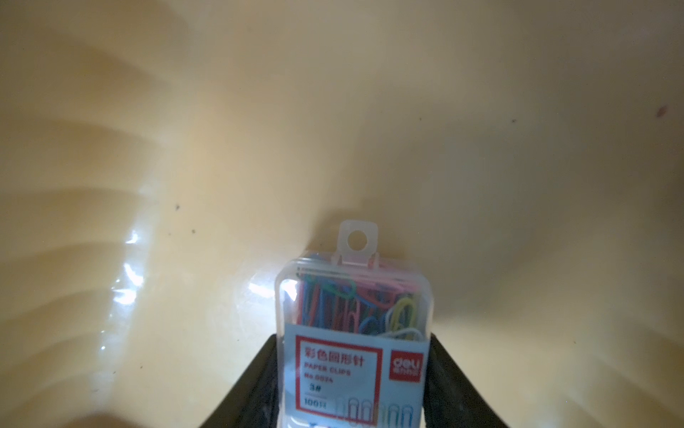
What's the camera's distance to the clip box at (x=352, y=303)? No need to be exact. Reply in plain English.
Depth: 8 centimeters.

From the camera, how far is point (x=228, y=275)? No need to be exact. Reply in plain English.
11 centimeters.

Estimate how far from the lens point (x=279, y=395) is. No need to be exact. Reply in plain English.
About 8 centimeters.

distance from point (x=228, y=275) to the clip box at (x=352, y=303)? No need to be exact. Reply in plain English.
~6 centimeters

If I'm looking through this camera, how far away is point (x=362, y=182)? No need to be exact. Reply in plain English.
10 centimeters, roughly.

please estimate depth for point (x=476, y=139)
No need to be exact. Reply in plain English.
Estimated at 10 centimeters.

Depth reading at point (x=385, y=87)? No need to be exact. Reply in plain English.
Somewhere near 9 centimeters.

